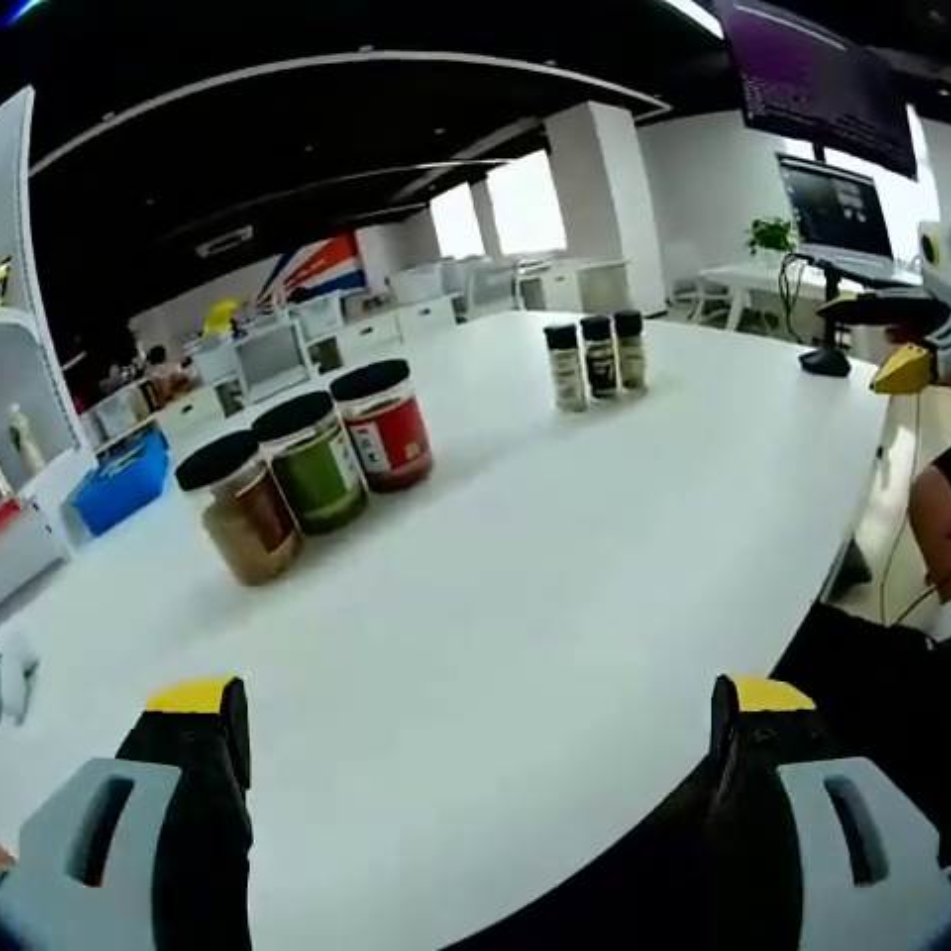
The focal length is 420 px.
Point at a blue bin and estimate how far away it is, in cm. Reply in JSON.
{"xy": [127, 484], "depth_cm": 57.8}
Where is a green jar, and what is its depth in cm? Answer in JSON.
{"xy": [302, 436], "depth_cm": 34.6}
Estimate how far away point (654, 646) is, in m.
0.216
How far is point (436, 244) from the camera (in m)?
5.859
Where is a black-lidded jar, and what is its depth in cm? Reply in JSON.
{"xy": [629, 321], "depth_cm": 48.1}
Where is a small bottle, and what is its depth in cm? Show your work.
Location: (563, 335)
Edge pixels: (559, 323), (573, 412)
Size in pixels = √((573 - 559)² + (412 - 323)²) = 90 px
Real size ≈ 11.0 cm
Distance from the camera = focal length · real size / size in pixels = 420 · 11.0 / 90 = 51.3 cm
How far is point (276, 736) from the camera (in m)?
0.205
